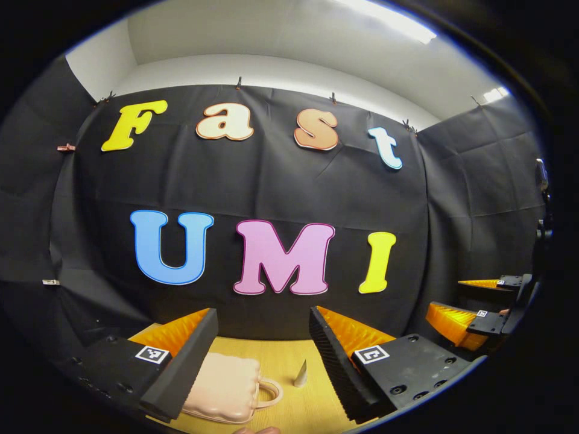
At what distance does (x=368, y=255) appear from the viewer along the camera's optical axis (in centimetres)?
76.6

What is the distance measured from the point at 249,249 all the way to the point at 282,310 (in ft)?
1.05

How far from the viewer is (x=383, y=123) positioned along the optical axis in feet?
2.72

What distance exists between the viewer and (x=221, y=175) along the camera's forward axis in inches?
26.33

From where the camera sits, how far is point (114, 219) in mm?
565

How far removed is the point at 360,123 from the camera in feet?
2.62

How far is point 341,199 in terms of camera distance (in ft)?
2.48

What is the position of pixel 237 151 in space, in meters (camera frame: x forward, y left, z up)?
(0.683, 0.194, 0.288)

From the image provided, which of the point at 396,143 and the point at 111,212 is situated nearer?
the point at 111,212

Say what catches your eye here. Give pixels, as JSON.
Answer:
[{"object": "small whitish tube", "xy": [301, 374]}, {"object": "pale pink suitcase", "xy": [225, 389]}]

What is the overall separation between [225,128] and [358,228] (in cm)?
71.9

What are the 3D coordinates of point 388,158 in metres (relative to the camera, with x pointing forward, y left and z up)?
(0.816, -0.488, 0.320)

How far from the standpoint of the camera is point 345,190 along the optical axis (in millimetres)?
762

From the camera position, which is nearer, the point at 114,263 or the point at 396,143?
the point at 114,263

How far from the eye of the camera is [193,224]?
0.63 m

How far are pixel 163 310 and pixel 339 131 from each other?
119.5 cm

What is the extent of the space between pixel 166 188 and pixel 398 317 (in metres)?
1.33
